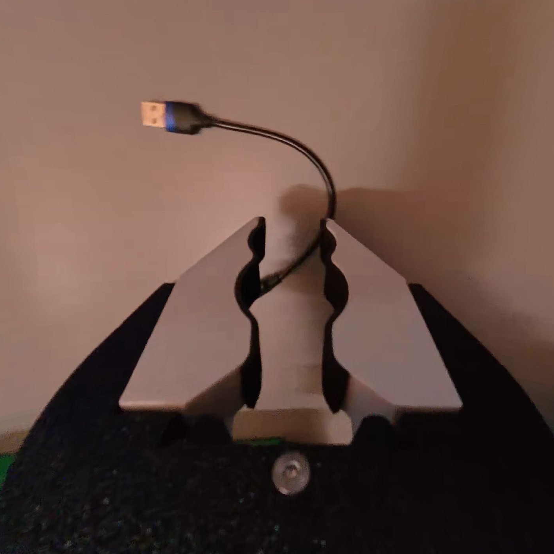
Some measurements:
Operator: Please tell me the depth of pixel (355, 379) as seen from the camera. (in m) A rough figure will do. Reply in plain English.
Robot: Pixel (355, 379) sits about 0.07 m away.
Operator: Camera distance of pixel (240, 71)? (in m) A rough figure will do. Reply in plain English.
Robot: Roughly 0.15 m from the viewpoint.
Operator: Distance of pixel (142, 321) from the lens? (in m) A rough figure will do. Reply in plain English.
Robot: It's roughly 0.09 m from the lens.
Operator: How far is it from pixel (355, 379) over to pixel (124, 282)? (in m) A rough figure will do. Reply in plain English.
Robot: Looks like 0.18 m.
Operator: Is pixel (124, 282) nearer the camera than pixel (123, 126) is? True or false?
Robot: false
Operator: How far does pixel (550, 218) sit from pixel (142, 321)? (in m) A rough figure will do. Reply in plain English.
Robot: Straight line: 0.19 m.
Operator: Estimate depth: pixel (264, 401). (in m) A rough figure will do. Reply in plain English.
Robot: About 0.22 m.
